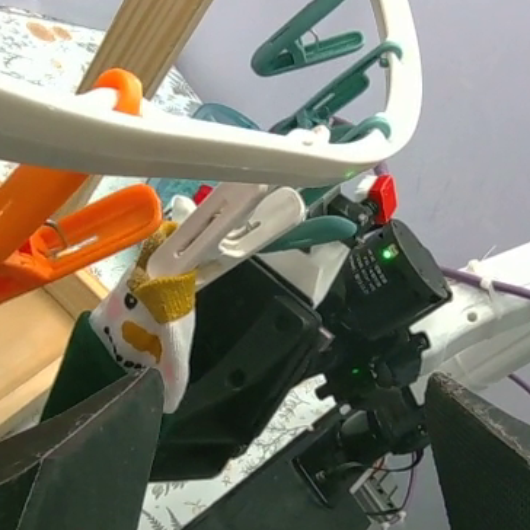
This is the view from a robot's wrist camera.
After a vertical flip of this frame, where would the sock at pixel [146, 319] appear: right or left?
left
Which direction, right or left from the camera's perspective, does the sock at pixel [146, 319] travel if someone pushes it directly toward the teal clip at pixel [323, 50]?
right
